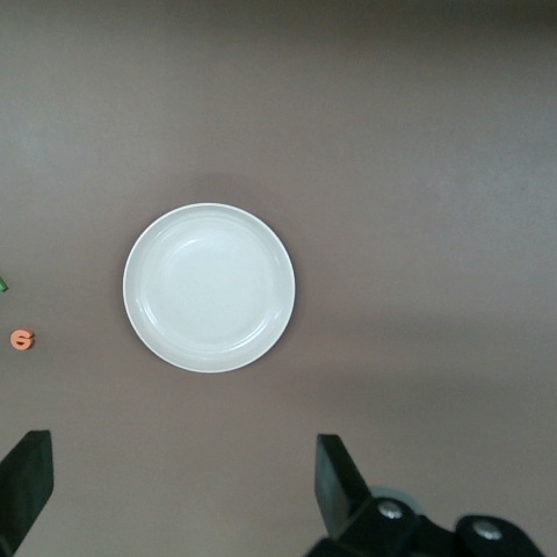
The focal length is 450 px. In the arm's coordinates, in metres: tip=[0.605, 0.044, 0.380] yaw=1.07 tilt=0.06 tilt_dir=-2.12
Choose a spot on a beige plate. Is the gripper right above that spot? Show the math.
Beige plate: at (209, 287)
Where the gripper would land: (223, 294)
Gap right in the image ~ -0.016 m
Gap up in the image ~ 0.009 m
Image right, in the arm's axes = (cos(yaw), sin(yaw)) = (cos(1.07), sin(1.07)) = (0.480, 0.877)
Image up, in the arm's axes = (-sin(yaw), cos(yaw)) = (-0.877, 0.480)
Move = gap right * image right + gap up * image up = -0.016 * (0.480, 0.877) + 0.009 * (-0.877, 0.480) = (-0.016, -0.010) m
Target = tip + move = (0.605, 0.044) + (-0.016, -0.010) = (0.589, 0.034) m
Distance to move = sqrt((-0.016)**2 + (-0.010)**2) = 0.019 m
Lined up (within 0.02 m)? 0.019 < 0.02, so yes
